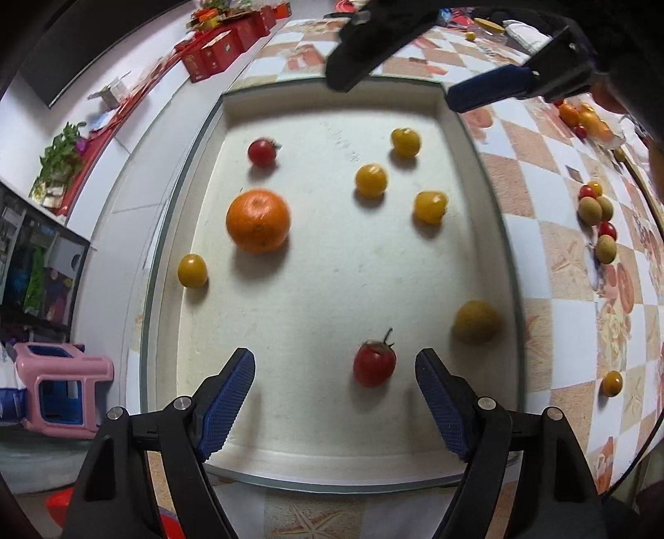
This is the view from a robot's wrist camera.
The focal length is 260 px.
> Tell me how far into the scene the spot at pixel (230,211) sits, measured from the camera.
It's about 13.2 cm away.
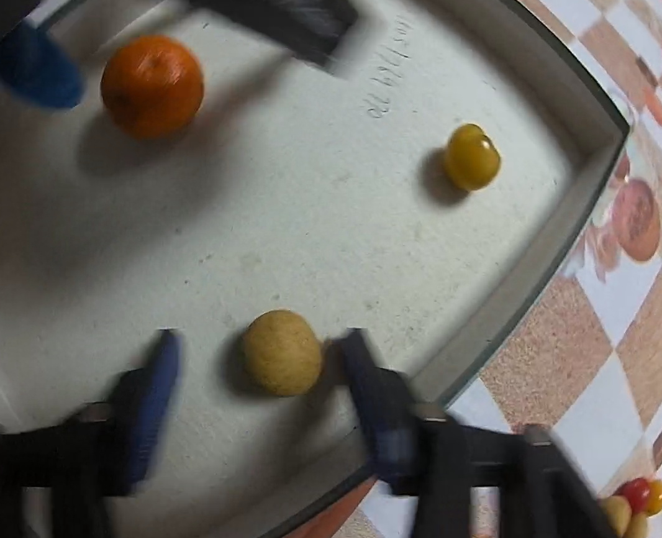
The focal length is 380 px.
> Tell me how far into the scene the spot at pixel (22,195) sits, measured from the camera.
It's about 11.2 cm away.
